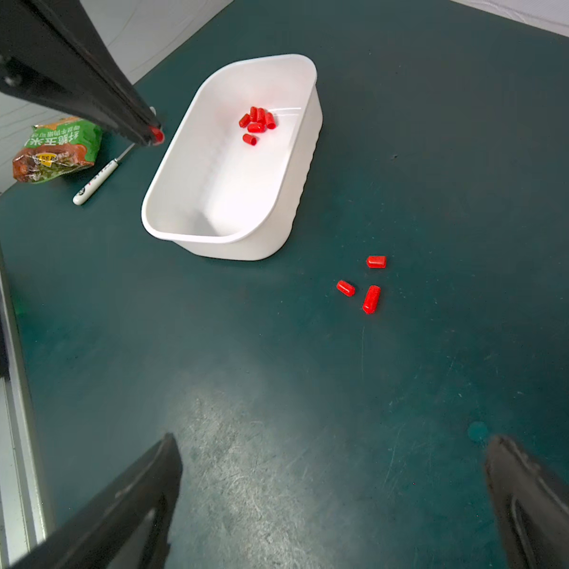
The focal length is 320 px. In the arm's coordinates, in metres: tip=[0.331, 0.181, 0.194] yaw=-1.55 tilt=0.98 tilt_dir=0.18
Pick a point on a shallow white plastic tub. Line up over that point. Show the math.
Shallow white plastic tub: pixel (223, 196)
Going straight down, the gripper lands at: (379, 463)
Gap right in the picture: about -0.185 m
Gap up in the picture: about 0.290 m
Picture right, in the arm's axes = (cos(yaw), sin(yaw)) = (cos(-1.55), sin(-1.55)) = (0.021, -1.000)
Picture up, in the arm's axes = (-sin(yaw), cos(yaw)) = (1.000, 0.021)
Move = gap right * picture right + gap up * picture up = -0.185 * (0.021, -1.000) + 0.290 * (1.000, 0.021) = (0.286, 0.191) m
Target = tip + move = (0.331, 0.181) + (0.286, 0.191) = (0.617, 0.372) m
Distance to move = sqrt(0.286^2 + 0.191^2) = 0.344 m
Already lined up (within 0.02 m)? 0.344 >= 0.02, so no
